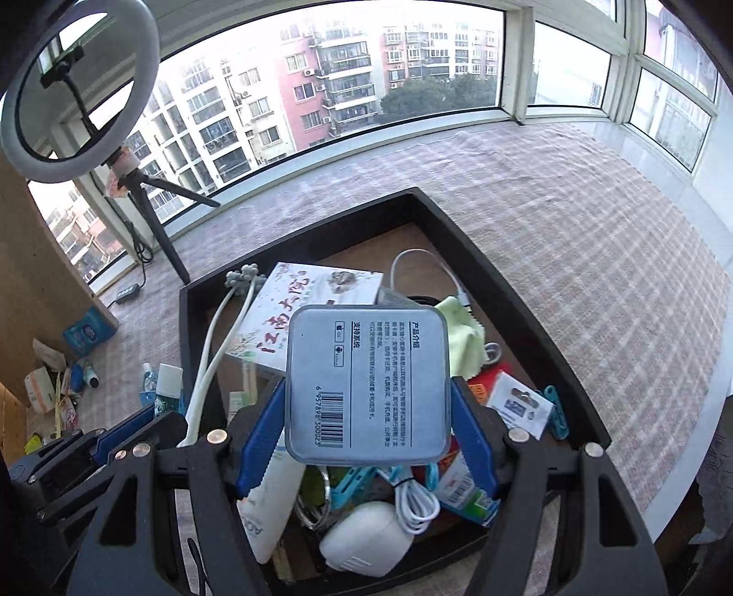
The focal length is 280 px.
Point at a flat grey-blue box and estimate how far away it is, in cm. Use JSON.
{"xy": [367, 383], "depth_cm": 10.9}
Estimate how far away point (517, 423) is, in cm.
17.3
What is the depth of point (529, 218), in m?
0.345
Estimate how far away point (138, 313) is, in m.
0.346
